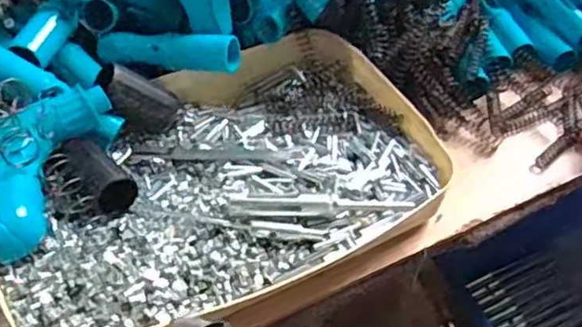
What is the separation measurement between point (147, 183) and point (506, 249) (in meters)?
0.507

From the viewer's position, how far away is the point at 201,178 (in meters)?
0.475

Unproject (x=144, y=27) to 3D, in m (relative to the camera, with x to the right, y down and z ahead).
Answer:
(-0.124, -0.115, 0.532)

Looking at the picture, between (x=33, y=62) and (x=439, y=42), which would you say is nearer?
(x=33, y=62)

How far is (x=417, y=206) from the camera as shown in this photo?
0.459m

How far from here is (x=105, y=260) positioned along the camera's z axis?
39.7 cm

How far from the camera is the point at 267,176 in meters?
0.471

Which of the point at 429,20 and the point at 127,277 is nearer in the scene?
the point at 127,277

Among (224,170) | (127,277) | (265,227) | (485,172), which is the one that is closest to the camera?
(127,277)

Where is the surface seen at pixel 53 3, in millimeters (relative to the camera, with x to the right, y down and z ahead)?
(-188, -126, 498)

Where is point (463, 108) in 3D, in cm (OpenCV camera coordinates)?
(15.7, -5.0, 57.0)

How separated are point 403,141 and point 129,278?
0.795ft

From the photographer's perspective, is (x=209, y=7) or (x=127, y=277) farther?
(x=209, y=7)

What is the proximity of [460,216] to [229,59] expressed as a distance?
22.4cm

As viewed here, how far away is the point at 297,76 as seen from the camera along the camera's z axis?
574mm

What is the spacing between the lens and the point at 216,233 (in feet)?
1.397

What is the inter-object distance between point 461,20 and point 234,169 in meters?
0.265

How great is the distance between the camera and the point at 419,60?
566mm

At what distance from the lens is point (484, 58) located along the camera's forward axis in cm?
58.6

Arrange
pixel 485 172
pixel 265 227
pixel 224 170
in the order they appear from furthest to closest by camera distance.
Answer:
1. pixel 485 172
2. pixel 224 170
3. pixel 265 227

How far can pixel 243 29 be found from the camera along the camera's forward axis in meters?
0.551

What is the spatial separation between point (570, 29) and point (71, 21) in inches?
18.53

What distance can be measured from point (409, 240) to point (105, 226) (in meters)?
0.221
